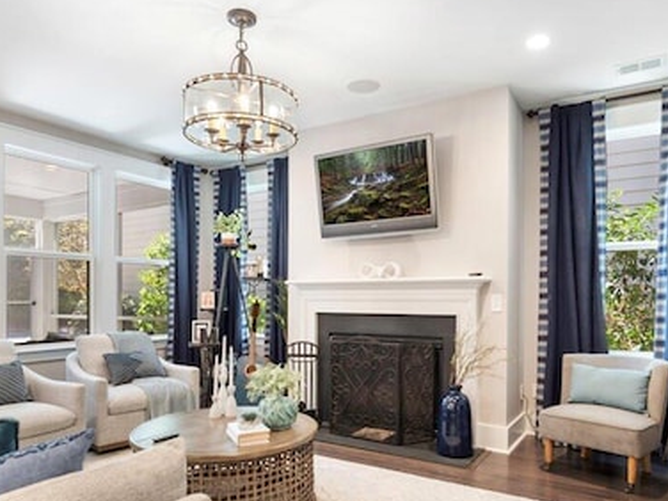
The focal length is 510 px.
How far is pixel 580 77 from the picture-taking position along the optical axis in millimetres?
3800

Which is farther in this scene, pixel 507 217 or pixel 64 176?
pixel 64 176

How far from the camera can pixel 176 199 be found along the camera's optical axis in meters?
5.91

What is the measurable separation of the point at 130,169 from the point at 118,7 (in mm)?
2847

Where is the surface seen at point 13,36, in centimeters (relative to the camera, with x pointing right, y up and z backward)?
(-199, 131, -337)

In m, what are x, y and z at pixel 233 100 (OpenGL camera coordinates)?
(-0.53, 0.78, -2.80)

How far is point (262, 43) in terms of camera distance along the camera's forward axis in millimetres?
3417

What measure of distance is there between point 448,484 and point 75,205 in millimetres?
4488

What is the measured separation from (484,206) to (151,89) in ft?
9.13

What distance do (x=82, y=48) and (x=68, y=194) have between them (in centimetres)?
222

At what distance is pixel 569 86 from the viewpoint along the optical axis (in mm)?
3964

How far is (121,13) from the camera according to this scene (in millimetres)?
3080

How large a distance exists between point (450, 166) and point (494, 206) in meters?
0.52

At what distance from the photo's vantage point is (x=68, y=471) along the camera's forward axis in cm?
124

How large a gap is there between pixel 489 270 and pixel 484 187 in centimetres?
67

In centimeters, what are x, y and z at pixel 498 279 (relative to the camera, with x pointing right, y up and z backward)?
(129, -24, -394)

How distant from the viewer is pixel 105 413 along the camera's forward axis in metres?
3.78

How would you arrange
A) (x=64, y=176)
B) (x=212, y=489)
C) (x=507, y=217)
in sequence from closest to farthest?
(x=212, y=489), (x=507, y=217), (x=64, y=176)

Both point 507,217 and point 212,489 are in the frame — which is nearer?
point 212,489

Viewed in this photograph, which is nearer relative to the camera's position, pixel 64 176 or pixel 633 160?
pixel 633 160

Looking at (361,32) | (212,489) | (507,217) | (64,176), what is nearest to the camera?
(212,489)

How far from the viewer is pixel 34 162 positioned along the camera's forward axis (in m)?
5.00

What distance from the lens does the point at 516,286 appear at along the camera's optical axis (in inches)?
162
